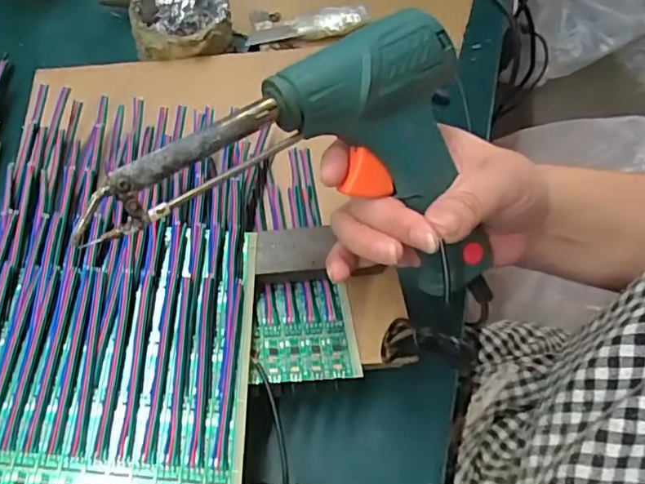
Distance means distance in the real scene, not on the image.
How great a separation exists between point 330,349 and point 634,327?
0.14 metres

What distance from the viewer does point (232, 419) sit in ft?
0.98

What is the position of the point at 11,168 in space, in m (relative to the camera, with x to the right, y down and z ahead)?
(-0.200, -0.046, 0.332)

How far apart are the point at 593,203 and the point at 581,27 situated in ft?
4.97

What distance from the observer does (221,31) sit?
0.44 meters

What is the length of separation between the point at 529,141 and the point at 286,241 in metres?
0.59

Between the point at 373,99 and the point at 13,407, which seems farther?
the point at 13,407

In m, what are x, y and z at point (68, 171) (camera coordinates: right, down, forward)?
(-0.161, -0.044, 0.331)

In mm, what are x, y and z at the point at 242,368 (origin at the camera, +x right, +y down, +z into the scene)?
(-45, 67, 312)

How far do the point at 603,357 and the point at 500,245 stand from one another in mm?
78

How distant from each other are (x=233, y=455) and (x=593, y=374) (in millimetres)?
171

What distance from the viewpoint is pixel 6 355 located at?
0.30 metres

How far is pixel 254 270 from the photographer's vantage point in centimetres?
33.8

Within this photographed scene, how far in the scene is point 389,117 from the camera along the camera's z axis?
267mm

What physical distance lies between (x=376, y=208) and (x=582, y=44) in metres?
1.51

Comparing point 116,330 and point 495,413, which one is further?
point 495,413

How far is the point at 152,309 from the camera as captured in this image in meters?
0.31

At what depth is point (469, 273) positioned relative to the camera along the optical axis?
1.048 ft

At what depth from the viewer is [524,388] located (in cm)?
44.9

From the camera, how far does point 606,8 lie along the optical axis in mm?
1700

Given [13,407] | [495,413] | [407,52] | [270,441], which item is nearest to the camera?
[407,52]

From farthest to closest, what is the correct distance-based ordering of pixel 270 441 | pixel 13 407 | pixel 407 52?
pixel 270 441, pixel 13 407, pixel 407 52
